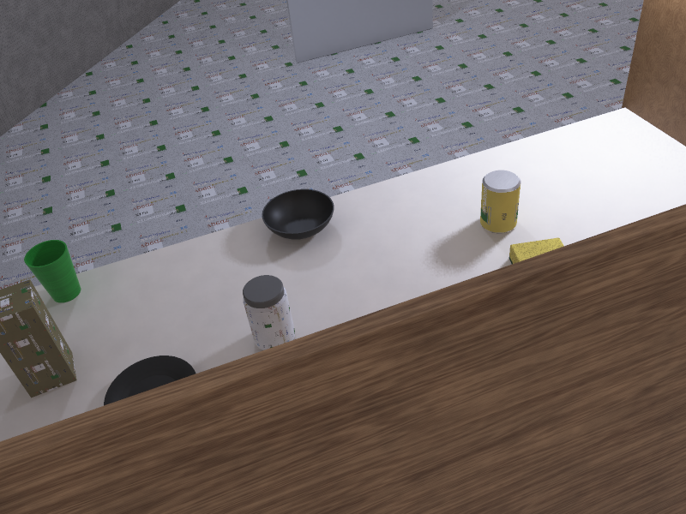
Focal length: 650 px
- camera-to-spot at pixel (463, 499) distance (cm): 80
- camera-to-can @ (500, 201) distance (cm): 127
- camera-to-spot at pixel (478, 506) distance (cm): 82
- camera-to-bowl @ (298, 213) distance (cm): 143
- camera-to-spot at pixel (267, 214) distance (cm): 140
